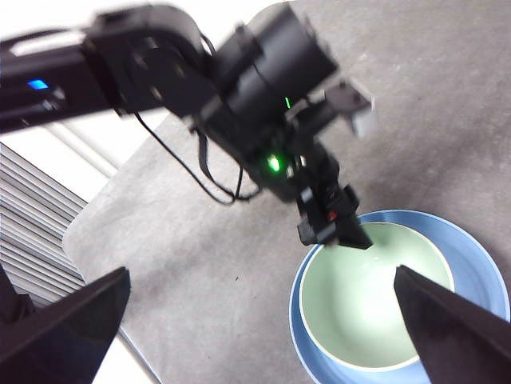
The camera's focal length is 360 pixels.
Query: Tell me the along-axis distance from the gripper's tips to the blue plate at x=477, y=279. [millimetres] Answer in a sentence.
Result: The approach depth from the fingertips to the blue plate at x=477, y=279 is about 173 millimetres.
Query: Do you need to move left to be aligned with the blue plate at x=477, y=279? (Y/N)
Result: N
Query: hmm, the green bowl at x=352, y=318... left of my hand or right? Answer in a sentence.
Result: In this image, the green bowl at x=352, y=318 sits on the gripper's right.
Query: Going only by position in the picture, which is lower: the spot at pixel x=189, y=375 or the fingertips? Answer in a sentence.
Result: The spot at pixel x=189, y=375 is lower in the picture.
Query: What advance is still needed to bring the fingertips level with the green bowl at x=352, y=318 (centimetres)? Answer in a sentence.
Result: Looking down the gripper's axis, the fingertips are behind the green bowl at x=352, y=318 by 19.2 centimetres.
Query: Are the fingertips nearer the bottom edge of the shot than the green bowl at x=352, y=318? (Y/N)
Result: N.
